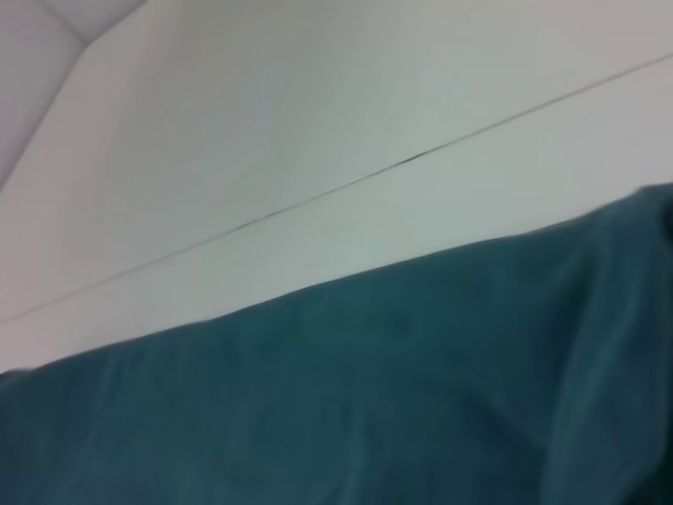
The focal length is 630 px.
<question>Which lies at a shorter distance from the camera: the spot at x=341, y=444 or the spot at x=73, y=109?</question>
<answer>spot at x=341, y=444</answer>
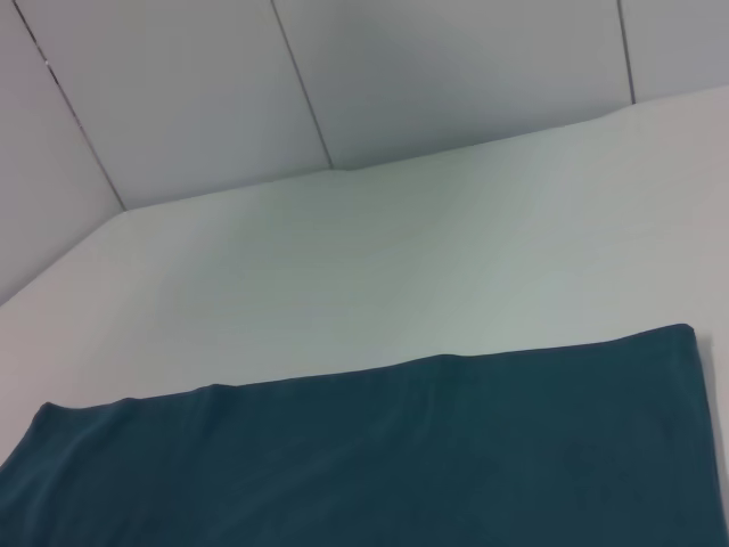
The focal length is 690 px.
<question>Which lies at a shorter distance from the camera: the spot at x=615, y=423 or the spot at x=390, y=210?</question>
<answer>spot at x=615, y=423</answer>
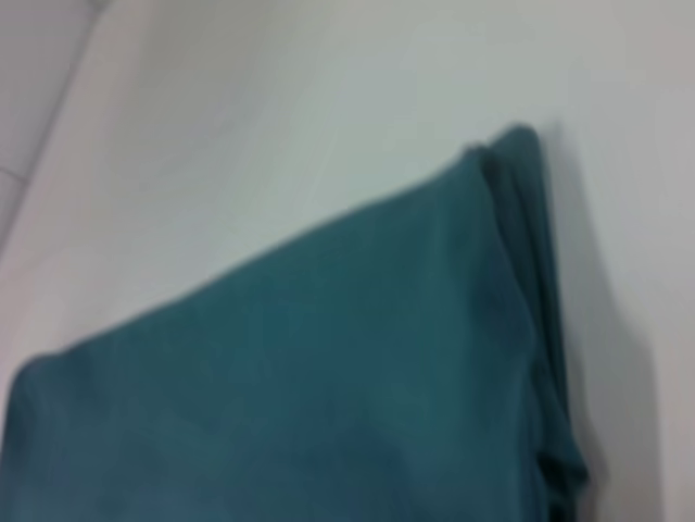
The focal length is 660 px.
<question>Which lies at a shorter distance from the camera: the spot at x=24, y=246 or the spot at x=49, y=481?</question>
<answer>spot at x=49, y=481</answer>
